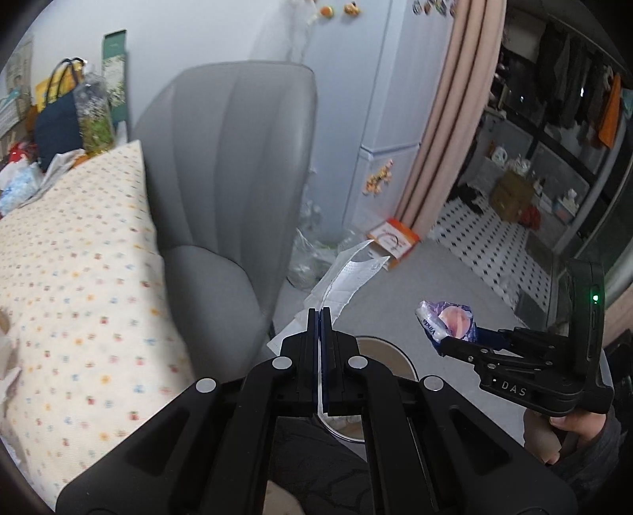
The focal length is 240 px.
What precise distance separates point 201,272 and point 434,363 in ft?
3.159

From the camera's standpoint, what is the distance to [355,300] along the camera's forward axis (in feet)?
3.516

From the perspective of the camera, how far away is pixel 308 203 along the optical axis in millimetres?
1104

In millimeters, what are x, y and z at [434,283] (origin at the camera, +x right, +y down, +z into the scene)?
(639, 158, 1202)

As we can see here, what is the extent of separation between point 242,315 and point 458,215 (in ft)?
6.122

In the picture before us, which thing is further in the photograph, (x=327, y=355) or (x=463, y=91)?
(x=463, y=91)

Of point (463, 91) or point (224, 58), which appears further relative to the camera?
point (463, 91)

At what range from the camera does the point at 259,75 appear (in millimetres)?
366

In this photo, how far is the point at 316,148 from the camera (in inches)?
39.84

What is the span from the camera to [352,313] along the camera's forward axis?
102.5cm

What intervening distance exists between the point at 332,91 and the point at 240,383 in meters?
0.988

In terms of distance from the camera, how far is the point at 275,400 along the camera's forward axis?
6.4cm

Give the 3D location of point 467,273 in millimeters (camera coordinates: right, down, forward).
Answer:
(934, 119, 1288)

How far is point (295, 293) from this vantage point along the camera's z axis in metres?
1.062

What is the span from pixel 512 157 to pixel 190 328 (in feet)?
9.921

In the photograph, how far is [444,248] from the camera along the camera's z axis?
140.9cm

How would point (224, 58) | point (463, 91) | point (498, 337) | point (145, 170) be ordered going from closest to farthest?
point (498, 337) < point (145, 170) < point (224, 58) < point (463, 91)
